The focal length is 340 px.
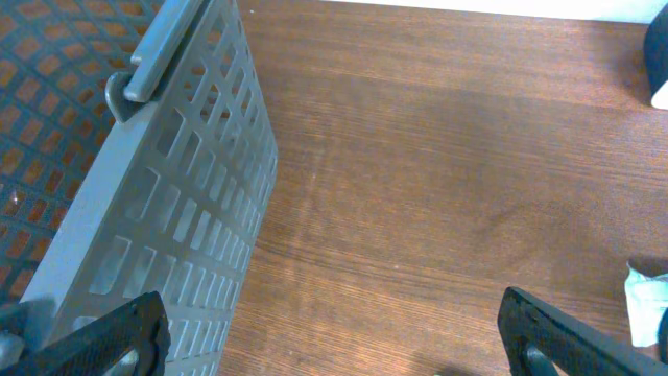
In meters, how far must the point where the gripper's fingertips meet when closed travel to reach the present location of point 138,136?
0.111

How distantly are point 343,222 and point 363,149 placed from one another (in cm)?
10.1

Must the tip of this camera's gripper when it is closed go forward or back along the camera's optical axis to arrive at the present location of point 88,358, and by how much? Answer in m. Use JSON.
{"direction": "back", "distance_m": 0.029}

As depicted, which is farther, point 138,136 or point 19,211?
point 19,211

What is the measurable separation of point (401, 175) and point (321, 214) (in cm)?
10.8

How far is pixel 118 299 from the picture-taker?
0.533 feet

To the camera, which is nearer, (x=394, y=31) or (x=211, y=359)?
(x=211, y=359)

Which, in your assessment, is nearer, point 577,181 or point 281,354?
point 281,354

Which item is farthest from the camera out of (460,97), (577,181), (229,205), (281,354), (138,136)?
(460,97)

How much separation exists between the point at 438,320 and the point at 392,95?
290 millimetres

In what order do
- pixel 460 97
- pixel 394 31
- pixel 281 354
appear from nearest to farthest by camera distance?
1. pixel 281 354
2. pixel 460 97
3. pixel 394 31

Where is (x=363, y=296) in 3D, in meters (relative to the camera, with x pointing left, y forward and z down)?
(-0.030, 0.366, 0.115)

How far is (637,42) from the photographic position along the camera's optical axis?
0.449 m

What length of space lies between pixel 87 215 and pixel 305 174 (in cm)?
31.0

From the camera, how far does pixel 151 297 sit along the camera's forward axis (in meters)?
0.089

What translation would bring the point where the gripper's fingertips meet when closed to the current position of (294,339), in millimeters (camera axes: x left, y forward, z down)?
(42, 261, 125)

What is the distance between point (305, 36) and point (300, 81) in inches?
3.62

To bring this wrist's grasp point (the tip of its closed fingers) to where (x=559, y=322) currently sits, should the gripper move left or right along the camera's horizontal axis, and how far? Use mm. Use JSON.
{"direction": "right", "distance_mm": 50}

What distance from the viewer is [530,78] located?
44.8 cm

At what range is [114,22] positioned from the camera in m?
0.327

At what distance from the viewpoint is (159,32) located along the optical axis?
0.499 ft

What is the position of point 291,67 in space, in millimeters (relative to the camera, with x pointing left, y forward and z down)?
(67, 510, -183)

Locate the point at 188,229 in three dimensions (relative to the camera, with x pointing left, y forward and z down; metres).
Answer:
(0.097, 0.223, 0.027)

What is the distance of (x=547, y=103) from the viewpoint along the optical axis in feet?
1.411

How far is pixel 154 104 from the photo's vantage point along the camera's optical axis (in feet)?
0.491

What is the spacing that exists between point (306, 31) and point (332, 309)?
0.419 meters

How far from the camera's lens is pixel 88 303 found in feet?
0.458
